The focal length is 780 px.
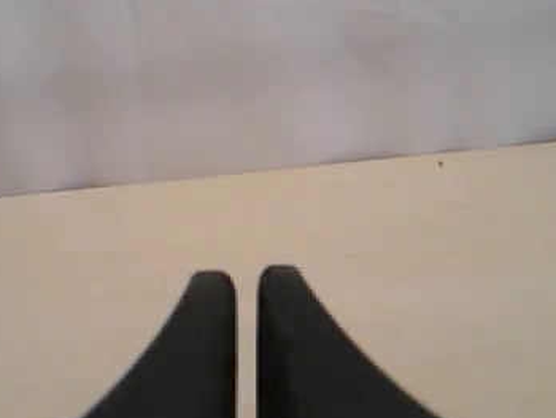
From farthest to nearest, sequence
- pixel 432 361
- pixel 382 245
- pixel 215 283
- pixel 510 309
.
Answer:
pixel 382 245, pixel 510 309, pixel 432 361, pixel 215 283

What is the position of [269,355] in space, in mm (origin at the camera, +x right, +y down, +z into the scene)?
(-1, 18, 97)

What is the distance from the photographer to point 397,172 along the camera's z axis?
706 millimetres

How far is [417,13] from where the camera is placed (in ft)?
2.136

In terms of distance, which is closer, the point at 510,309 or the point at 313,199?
the point at 510,309

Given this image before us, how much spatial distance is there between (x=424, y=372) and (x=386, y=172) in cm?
27.6

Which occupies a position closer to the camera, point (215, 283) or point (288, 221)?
point (215, 283)

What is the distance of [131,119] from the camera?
27.46 inches

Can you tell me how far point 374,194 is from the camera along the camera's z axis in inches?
26.48

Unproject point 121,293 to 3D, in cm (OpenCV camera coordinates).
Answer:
(-11.3, 6.1, 56.8)

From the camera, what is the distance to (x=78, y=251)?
2.065ft

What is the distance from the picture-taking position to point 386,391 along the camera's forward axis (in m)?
0.083

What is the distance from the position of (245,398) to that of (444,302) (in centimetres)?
14.9

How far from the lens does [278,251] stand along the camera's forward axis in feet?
1.970

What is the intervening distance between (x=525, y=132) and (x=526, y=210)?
0.418 feet

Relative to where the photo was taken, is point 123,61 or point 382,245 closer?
point 382,245

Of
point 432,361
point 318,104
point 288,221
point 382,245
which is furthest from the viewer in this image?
point 318,104

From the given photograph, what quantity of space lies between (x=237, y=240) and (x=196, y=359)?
1.752 ft

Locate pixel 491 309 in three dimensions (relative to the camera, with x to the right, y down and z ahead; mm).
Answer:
(133, 62, 513)

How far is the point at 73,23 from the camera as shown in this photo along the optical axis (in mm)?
641

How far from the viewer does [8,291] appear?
583 mm

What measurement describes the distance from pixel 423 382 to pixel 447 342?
0.040m

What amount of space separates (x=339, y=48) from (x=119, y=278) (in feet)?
0.879
